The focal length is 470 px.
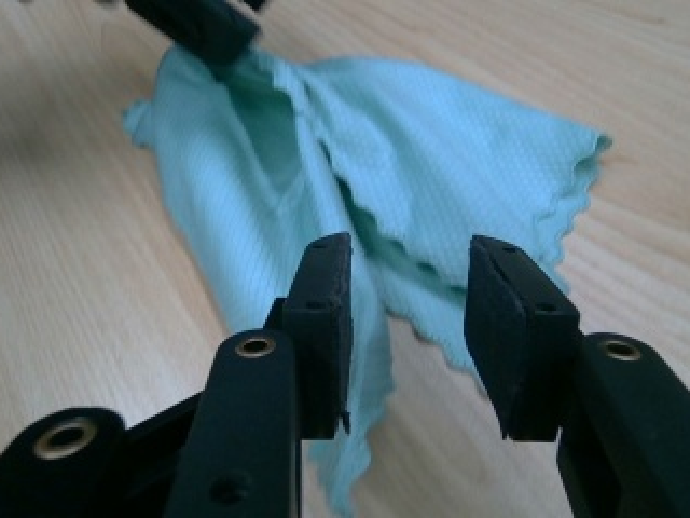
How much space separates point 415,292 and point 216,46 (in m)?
0.11

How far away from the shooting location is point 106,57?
0.910ft

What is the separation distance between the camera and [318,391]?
0.07 metres

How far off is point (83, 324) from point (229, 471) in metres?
0.15

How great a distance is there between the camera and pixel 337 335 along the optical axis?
0.241 feet

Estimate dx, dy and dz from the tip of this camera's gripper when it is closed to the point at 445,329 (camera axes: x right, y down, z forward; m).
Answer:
(0.018, 0.015, 0.043)

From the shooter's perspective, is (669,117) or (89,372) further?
(669,117)

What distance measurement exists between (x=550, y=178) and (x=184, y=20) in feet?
0.48

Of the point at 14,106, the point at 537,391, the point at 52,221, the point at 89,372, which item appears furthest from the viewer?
the point at 14,106

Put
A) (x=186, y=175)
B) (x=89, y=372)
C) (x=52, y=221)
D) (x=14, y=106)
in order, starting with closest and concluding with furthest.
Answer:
1. (x=89, y=372)
2. (x=186, y=175)
3. (x=52, y=221)
4. (x=14, y=106)

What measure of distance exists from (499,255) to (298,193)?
0.370 ft

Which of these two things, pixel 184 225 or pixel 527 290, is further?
pixel 184 225

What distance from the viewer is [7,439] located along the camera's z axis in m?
0.16

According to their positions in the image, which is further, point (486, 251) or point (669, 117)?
point (669, 117)

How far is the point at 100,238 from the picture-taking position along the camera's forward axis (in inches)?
7.88

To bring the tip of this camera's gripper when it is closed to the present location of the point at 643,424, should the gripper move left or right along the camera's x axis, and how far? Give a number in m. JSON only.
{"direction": "right", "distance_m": 0.018}

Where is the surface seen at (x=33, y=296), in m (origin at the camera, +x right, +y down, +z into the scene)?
(-0.121, 0.015, 0.188)

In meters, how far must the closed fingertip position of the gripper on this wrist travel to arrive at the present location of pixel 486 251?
0.03

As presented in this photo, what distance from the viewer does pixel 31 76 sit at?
27.5 cm

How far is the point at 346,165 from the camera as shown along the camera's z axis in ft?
0.59

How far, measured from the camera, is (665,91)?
8.08 inches

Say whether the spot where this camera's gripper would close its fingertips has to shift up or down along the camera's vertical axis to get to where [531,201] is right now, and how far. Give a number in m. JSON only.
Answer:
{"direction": "up", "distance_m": 0.031}

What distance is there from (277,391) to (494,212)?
5.19 inches

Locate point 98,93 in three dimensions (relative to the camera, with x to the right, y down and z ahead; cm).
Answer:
(-13.2, -8.9, 25.9)

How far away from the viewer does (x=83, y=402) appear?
6.33 inches

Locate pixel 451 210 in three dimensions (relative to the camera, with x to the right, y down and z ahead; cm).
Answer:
(3.9, -1.8, 17.0)

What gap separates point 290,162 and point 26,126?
0.15 meters
